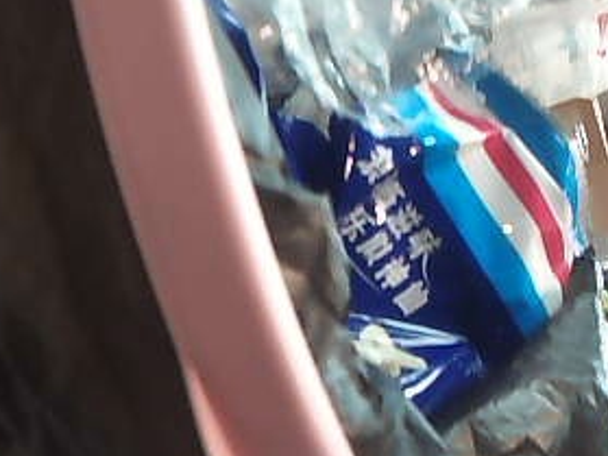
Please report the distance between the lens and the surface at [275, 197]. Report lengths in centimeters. I'd estimate 12.5 cm.
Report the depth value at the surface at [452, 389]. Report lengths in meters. About 0.245 m.
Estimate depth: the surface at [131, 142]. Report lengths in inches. The surface at [131, 142] sits about 4.4 in away.
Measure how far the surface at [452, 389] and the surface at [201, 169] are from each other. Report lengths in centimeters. 15.2 cm or so.
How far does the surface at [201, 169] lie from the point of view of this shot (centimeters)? 10.9 cm or so.
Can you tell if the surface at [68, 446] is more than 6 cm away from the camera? Yes.
